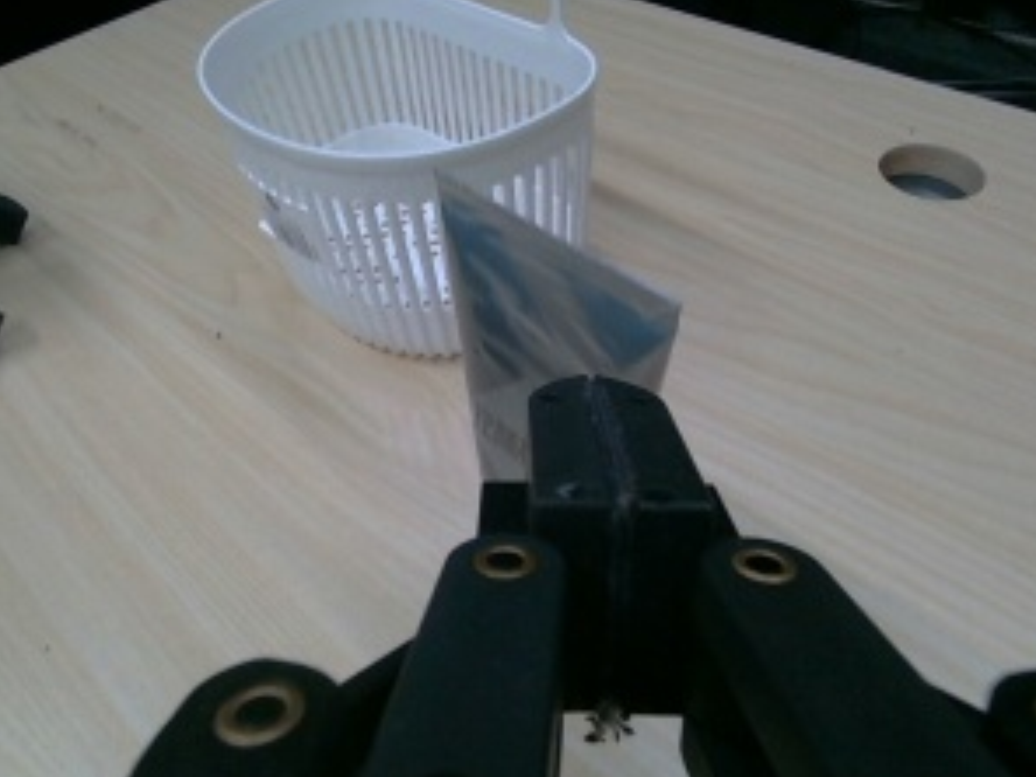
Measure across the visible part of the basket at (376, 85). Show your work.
Real size ≈ 13.2 cm
Edges: (265, 218), (593, 78)
Apparent size = √((593 − 265)² + (218 − 78)²) = 357 px
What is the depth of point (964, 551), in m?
0.247
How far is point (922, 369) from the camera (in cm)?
29.8
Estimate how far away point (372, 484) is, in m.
0.280
